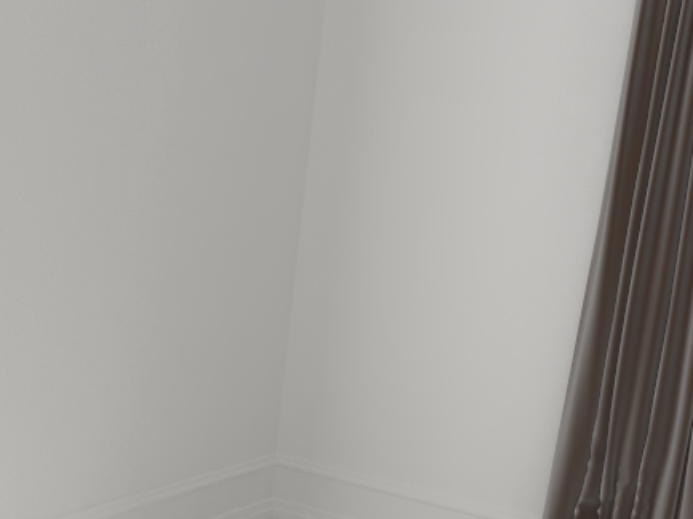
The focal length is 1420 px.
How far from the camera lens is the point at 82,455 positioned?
12.3 ft

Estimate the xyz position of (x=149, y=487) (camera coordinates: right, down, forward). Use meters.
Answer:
(-0.57, 0.66, 4.09)

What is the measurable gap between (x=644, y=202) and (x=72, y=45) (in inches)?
65.3

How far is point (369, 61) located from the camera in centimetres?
456

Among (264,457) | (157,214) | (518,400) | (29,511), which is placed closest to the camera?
(29,511)

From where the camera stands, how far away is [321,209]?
4648mm

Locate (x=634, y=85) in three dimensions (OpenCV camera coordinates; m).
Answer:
(0.80, -0.49, 4.07)

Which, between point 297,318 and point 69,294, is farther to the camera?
point 297,318

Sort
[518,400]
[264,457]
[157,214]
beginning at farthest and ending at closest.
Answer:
[264,457] > [518,400] > [157,214]

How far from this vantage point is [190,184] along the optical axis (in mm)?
4056

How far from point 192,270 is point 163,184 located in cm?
32

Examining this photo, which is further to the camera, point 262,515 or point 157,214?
point 262,515

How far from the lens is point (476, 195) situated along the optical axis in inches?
174

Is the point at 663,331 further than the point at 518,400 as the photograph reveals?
No

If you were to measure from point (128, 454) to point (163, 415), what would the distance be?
186 mm

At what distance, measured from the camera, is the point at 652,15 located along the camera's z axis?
4061mm

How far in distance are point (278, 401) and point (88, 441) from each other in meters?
1.05

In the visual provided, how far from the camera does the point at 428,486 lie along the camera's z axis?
4.52 m

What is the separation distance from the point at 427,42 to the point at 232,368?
1.18 metres

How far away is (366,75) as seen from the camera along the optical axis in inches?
180

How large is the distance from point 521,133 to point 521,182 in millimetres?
149

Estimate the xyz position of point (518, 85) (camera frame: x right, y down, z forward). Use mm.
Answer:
(510, -523, 4341)

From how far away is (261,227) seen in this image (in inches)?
175
